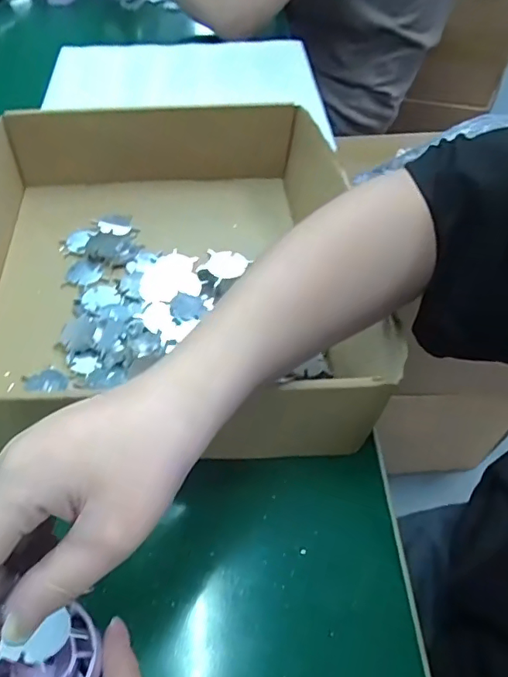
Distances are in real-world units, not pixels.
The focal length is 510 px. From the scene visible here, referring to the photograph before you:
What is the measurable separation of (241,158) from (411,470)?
33.45 inches

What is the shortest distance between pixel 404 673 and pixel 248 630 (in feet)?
0.281

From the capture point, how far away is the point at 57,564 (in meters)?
0.180

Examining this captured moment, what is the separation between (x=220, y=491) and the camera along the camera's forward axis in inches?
13.04

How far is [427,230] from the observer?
1.012ft

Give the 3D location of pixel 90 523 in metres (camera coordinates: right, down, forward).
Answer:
(-0.063, 0.071, 0.183)

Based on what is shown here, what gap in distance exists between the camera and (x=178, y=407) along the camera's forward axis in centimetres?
21.1

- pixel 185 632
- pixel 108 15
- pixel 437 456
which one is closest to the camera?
pixel 185 632

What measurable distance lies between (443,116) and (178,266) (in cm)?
120.5

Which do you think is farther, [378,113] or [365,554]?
[378,113]

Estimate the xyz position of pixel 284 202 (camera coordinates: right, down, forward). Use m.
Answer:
(0.025, -0.135, 0.547)

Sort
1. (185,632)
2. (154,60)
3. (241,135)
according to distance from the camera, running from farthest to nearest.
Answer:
(154,60)
(241,135)
(185,632)

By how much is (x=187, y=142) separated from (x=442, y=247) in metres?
0.325

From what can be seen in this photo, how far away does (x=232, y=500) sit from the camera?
329 millimetres

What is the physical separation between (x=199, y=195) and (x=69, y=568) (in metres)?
0.445

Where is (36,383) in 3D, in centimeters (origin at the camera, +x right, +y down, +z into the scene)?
(-16.9, 3.5, 37.0)

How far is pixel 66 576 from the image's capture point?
179mm

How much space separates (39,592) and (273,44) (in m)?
0.758

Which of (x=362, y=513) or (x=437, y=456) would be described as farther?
(x=437, y=456)

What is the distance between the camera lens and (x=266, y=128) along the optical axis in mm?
536

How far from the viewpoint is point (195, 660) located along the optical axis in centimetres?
26.4

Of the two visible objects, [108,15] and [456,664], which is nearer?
[456,664]

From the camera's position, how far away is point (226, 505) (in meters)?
0.326
